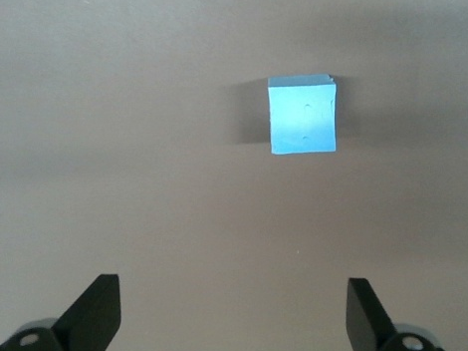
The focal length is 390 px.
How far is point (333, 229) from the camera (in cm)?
44.7
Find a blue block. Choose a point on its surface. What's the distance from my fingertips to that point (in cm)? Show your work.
Where the fingertips would meet: pixel (233, 300), depth ≈ 16.4 cm
Blue block: pixel (304, 115), depth ≈ 33.9 cm
Ahead = object depth - fingertip depth = 33.9 - 16.4 = 17.5 cm
Right of the fingertips ≈ 5.1 cm
Down from the fingertips ≈ -9.6 cm
Distance = √(ahead² + right² + down²) = √(17.5² + 5.1² + (-9.6)²) = 20.6 cm
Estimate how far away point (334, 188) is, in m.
0.430
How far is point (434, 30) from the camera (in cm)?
37.0
